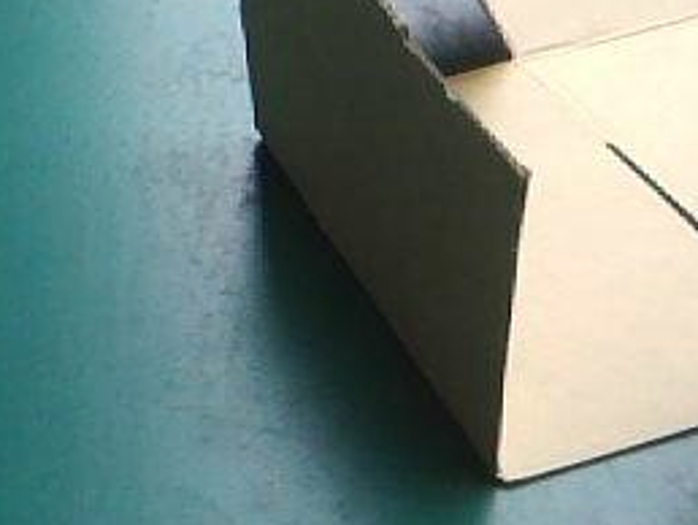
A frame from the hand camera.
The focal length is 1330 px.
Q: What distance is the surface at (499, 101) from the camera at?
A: 19.3 inches
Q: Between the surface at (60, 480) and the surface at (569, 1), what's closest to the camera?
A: the surface at (60, 480)
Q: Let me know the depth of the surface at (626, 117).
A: 19.0 inches
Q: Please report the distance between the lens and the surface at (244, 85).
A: 19.7 inches
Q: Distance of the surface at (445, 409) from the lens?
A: 14.7 inches
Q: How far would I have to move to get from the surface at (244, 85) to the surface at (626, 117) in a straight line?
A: 5.3 inches
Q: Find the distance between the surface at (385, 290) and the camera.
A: 15.6 inches
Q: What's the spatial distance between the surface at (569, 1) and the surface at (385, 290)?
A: 7.7 inches
